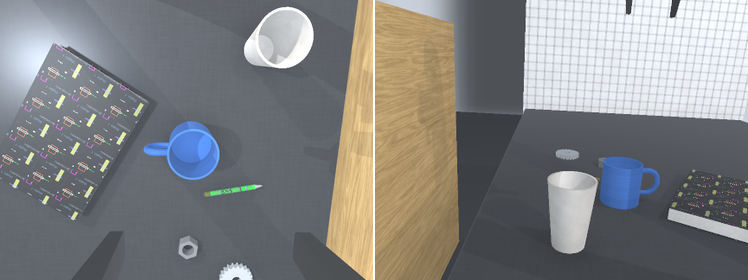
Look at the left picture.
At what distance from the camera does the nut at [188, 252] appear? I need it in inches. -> The camera is 18.2 in from the nut at [188, 252].
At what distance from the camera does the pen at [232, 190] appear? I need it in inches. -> The camera is 17.2 in from the pen at [232, 190].
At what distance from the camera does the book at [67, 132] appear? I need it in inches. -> The camera is 15.5 in from the book at [67, 132].
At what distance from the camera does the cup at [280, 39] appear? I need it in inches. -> The camera is 14.5 in from the cup at [280, 39].
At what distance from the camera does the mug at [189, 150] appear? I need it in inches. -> The camera is 16.7 in from the mug at [189, 150].
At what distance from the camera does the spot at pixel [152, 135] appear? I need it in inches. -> The camera is 16.6 in from the spot at pixel [152, 135].
